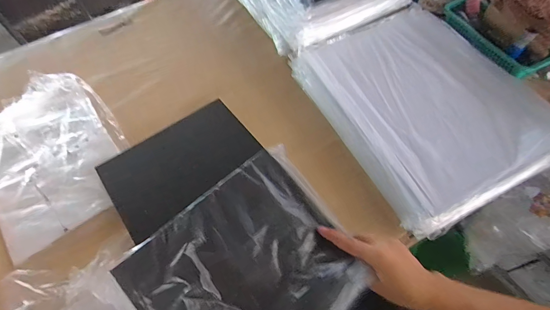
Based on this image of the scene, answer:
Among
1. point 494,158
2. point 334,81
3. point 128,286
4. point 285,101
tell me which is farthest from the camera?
point 285,101

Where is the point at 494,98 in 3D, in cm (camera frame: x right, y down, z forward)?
(39.5, -10.2, 55.0)

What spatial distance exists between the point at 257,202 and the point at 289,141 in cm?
21.9

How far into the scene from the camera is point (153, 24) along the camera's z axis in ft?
2.811

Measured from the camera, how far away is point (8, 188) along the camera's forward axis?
59.2 cm

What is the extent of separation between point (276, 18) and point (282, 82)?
128mm

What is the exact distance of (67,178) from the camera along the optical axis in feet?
1.939

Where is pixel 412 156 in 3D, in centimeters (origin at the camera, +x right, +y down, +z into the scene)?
(22.8, 0.3, 50.7)

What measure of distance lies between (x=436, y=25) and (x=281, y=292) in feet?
2.082

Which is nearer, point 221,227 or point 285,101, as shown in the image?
point 221,227

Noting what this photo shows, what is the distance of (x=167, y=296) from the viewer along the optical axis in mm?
384

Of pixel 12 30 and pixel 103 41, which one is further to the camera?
pixel 12 30

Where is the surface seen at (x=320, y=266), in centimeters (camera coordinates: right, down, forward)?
(5.9, 14.4, 39.7)

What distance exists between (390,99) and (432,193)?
7.81 inches

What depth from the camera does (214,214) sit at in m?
0.429

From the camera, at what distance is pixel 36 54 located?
814 mm

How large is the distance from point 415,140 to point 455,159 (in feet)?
0.228

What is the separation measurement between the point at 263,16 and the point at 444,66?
40.5 cm

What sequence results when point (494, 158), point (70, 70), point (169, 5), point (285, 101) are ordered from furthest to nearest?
point (169, 5) > point (70, 70) > point (285, 101) > point (494, 158)

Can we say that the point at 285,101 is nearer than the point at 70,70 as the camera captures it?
Yes

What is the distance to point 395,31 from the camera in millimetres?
684

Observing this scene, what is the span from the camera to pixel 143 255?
40.2cm

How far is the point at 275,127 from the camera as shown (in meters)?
0.657
